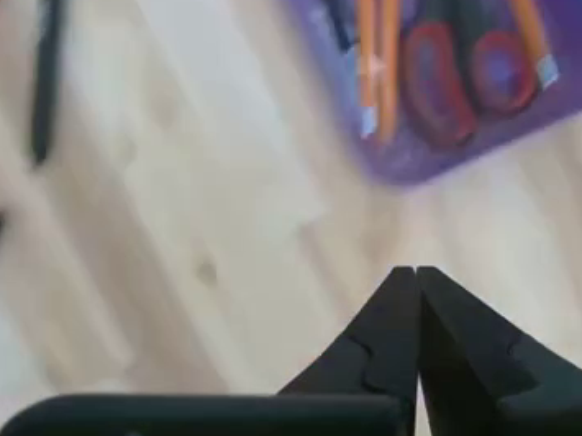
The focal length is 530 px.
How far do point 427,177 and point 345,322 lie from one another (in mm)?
93

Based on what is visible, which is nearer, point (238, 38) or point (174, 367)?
point (238, 38)

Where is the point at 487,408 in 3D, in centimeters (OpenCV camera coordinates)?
(2.3, 2.2, 6.0)

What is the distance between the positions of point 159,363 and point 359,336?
0.824 feet

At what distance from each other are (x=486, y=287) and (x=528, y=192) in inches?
2.36

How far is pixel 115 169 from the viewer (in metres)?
0.291

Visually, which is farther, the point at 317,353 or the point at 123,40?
the point at 317,353

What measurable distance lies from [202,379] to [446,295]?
241mm

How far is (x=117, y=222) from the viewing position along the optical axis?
0.967 ft

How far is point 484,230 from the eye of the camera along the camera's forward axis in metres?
0.294

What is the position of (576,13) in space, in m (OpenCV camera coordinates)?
(0.147, -0.106, 0.254)

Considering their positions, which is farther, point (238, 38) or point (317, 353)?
point (317, 353)

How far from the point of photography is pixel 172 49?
283mm

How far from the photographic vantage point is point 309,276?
0.298 metres

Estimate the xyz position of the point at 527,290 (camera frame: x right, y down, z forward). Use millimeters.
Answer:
(138, 43, 298)

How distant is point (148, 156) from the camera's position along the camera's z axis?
29.0 centimetres

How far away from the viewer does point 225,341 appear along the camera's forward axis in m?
0.302

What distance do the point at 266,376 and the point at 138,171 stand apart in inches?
5.15

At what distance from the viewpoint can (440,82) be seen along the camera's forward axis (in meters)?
0.274

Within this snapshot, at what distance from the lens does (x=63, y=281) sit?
0.299m

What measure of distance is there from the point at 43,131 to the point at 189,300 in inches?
4.46
